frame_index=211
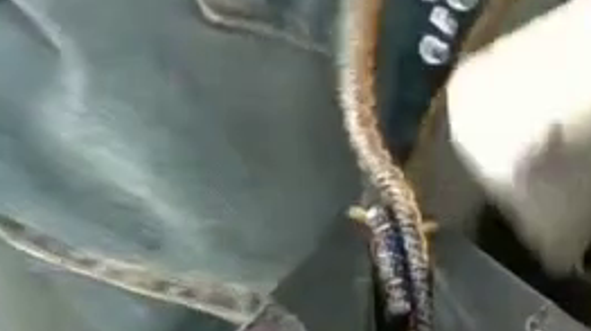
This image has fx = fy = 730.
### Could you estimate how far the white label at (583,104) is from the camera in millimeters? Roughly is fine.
109

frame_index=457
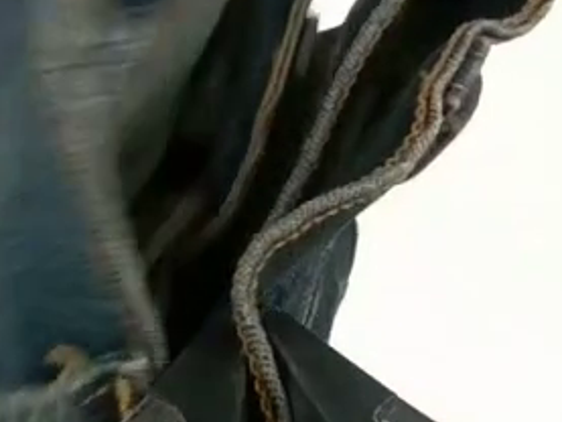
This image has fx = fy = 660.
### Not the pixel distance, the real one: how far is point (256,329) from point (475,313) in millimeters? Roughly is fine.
446

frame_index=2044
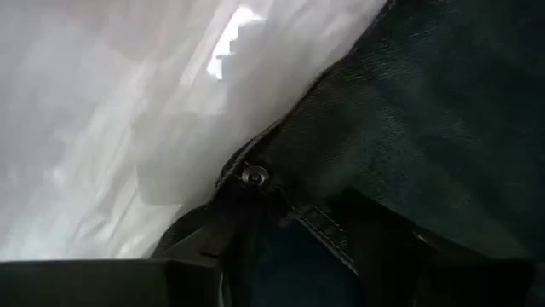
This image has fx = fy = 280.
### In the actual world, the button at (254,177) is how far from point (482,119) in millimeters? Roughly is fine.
91

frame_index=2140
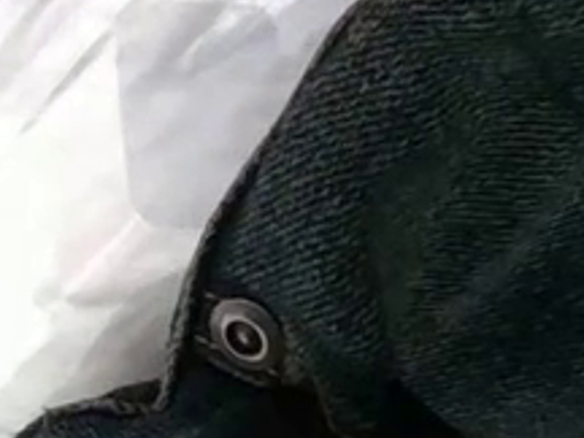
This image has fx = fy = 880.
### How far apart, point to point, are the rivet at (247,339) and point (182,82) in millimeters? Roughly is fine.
39

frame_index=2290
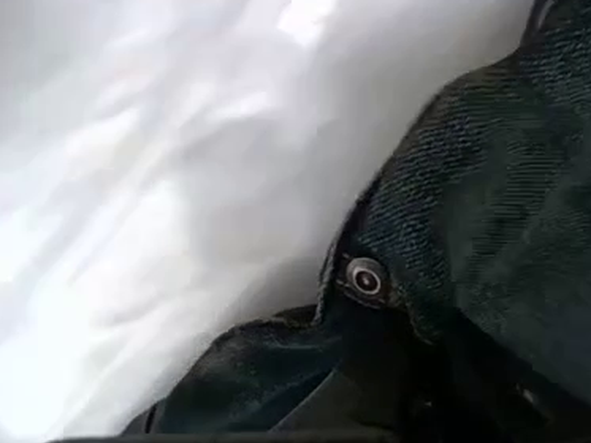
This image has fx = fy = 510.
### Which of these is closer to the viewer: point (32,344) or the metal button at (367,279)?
metal button at (367,279)

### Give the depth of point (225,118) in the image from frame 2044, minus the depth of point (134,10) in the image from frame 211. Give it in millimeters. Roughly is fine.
-92

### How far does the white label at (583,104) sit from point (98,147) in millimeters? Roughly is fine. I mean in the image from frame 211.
130

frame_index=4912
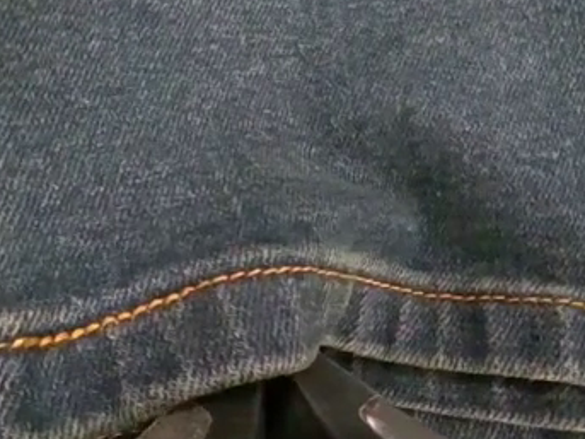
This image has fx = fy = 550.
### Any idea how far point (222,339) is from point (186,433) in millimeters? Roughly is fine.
35

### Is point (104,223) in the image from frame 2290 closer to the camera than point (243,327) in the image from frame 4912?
No

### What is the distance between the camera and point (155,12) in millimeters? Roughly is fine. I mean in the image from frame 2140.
120

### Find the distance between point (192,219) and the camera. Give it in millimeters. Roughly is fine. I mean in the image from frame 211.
192

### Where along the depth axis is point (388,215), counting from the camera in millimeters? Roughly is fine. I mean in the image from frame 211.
99

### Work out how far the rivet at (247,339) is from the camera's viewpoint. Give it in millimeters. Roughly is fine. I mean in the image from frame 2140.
105

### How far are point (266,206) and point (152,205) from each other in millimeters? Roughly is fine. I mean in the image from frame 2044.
49

